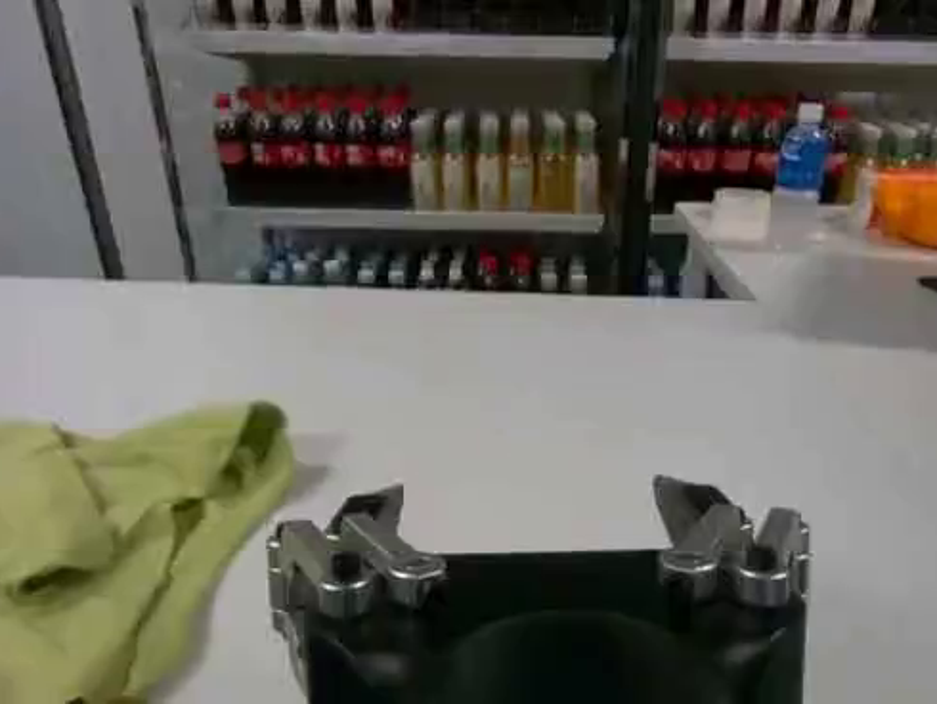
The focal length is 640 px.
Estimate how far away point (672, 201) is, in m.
1.410
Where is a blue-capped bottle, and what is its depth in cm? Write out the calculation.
Position in the image: (806, 142)
Opposite edges: (795, 195), (812, 105)
Size in pixels = √((812 - 795)² + (195 - 105)²) = 92 px
Physical size ≈ 12.5 cm
Depth = focal length × physical size / size in pixels = 640 × 12.5 / 92 = 87.0 cm
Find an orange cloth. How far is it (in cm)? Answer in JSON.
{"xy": [934, 217], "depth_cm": 95.2}
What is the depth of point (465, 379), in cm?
54.8
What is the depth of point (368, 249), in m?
1.641
